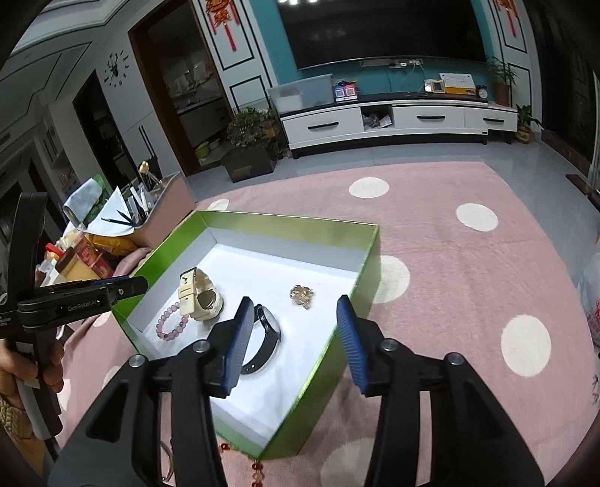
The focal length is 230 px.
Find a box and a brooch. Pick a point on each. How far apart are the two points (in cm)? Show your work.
Box: at (285, 221), depth ≈ 25.5 cm
Brooch: at (302, 296), depth ≈ 23.7 cm
Gap in the image plane ≈ 8.2 cm
Depth gap = 25.5 - 23.7 = 1.8 cm
Straight-line distance = √(gap in the image plane² + depth gap²) = √(8.2² + 1.8²) = 8.4 cm
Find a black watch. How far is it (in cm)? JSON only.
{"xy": [268, 337], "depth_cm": 19.8}
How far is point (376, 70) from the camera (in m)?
1.40
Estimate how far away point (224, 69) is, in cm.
155.8
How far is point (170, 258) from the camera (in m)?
0.31
